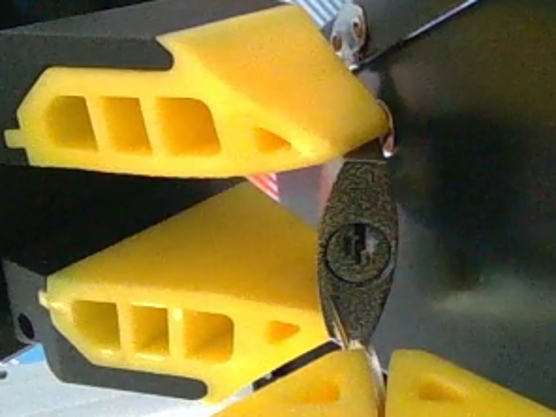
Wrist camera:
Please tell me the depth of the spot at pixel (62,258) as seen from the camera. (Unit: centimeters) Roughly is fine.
roughly 16 cm
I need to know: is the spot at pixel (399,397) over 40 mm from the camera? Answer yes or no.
yes
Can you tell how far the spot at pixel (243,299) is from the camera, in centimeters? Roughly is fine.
roughly 14 cm
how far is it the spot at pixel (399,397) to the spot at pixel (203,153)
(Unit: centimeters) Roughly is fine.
roughly 6 cm
